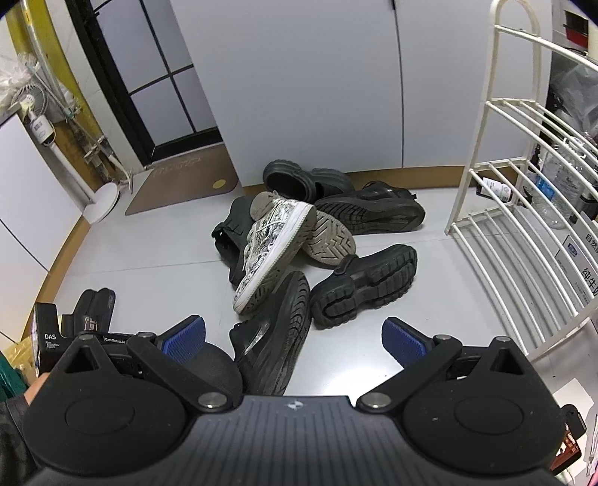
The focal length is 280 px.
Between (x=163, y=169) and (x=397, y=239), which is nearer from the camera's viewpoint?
(x=397, y=239)

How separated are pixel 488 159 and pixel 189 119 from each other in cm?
125.8

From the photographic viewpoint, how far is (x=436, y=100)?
0.560 meters

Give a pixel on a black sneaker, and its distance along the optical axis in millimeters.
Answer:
(277, 329), 513 millimeters

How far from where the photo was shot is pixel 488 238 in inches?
25.19

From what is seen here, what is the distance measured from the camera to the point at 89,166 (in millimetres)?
1184

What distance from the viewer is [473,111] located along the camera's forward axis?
0.557m

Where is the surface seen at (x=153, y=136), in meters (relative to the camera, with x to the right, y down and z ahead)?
(-0.754, -0.615, 1.229)

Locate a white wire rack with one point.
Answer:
[519, 230]

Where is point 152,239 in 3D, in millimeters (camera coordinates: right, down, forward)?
(-536, -54, 935)

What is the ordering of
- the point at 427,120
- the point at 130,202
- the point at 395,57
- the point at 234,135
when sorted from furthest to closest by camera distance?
the point at 130,202, the point at 234,135, the point at 427,120, the point at 395,57

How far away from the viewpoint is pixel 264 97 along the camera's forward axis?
607 millimetres

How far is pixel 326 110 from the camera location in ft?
2.055

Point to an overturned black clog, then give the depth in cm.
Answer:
[366, 284], 55.6 cm

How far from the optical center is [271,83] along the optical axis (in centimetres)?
57.4

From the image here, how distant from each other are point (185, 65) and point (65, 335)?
3.800 feet

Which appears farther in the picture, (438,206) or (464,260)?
(438,206)

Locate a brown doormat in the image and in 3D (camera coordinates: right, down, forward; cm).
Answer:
[179, 180], at (-53.4, -33.7, 116.3)

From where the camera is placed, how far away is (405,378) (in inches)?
2.60

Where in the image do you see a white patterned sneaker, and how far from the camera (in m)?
(269, 247), 0.596 m

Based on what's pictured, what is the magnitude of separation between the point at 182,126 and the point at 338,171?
900 millimetres

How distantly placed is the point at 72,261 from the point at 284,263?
1101 mm
